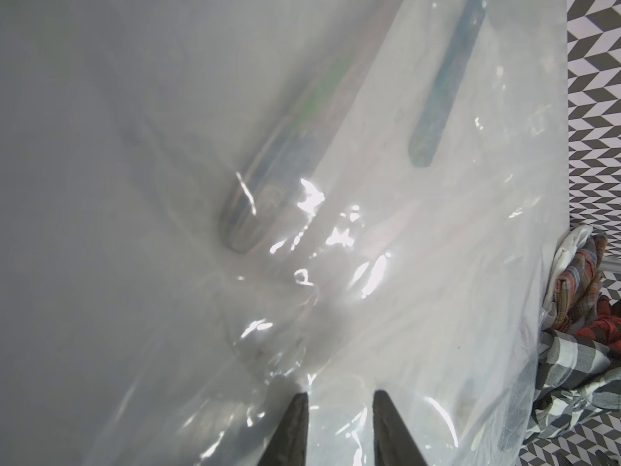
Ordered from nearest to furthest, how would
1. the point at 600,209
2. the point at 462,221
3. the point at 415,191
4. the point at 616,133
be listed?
1. the point at 415,191
2. the point at 462,221
3. the point at 616,133
4. the point at 600,209

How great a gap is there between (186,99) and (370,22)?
0.068 meters

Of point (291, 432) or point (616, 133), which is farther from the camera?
point (616, 133)

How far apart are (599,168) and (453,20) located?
0.496 m

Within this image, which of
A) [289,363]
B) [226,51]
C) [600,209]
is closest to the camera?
[226,51]

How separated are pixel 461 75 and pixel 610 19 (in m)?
0.238

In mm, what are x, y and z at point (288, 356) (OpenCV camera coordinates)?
(-8, 45, 101)

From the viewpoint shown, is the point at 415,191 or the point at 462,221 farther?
the point at 462,221

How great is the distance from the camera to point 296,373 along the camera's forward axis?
0.104m

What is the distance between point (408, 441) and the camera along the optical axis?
0.065m

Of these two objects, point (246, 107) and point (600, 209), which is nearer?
point (246, 107)

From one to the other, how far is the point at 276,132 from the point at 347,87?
32 mm

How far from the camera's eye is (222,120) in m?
0.067

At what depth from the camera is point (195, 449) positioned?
81 mm

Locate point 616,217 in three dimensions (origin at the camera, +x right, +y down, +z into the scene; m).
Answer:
(0.621, -0.030, 0.526)

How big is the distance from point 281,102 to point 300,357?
0.087 meters

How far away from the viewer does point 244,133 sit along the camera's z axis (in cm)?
7.1

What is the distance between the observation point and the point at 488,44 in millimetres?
151

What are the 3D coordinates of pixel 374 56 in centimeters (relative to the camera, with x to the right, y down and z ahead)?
(2.3, -5.8, 9.3)

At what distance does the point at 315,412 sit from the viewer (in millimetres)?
110

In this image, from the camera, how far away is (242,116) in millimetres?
69

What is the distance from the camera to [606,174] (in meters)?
0.422
